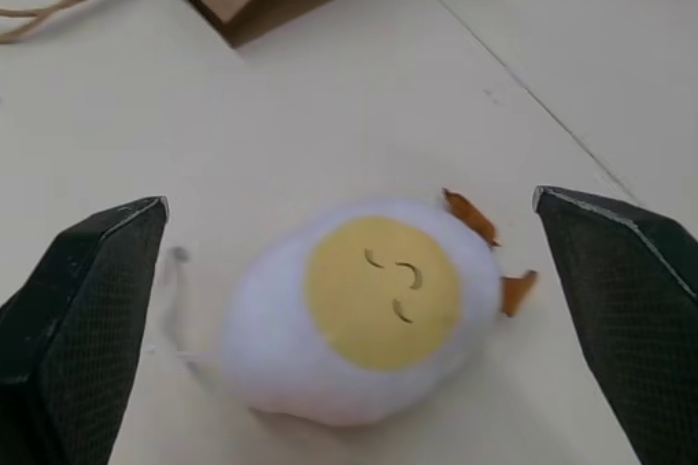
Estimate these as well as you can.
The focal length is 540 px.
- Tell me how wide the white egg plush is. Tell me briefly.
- In reality, the white egg plush is 6.1 cm wide.
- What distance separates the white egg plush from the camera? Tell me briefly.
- From where the picture was taken, the white egg plush is about 15.5 cm away.
